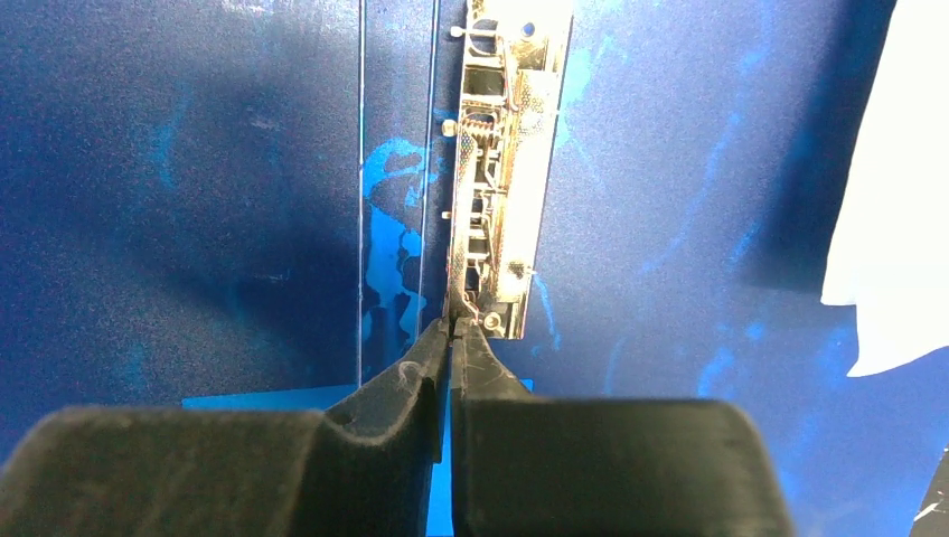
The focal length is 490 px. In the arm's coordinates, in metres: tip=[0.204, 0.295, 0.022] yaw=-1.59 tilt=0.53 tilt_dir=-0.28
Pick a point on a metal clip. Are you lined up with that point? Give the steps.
Metal clip: pixel (515, 34)
Going straight down, the gripper lands at: (447, 319)
Offset right in the picture: about 0.018 m
Offset up in the picture: about 0.082 m
Picture right, in the arm's axes = (cos(yaw), sin(yaw)) = (cos(-1.59), sin(-1.59)) = (-0.019, -1.000)
Picture up, in the arm's axes = (-sin(yaw), cos(yaw)) = (1.000, -0.019)
Move = offset right * picture right + offset up * picture up = 0.018 * (-0.019, -1.000) + 0.082 * (1.000, -0.019) = (0.082, -0.020) m
Target = tip + move = (0.204, 0.295) + (0.082, -0.020) = (0.286, 0.275) m
Distance to move = sqrt(0.082^2 + (-0.020)^2) = 0.084 m
Lined up (within 0.02 m)? 0.084 >= 0.02, so no
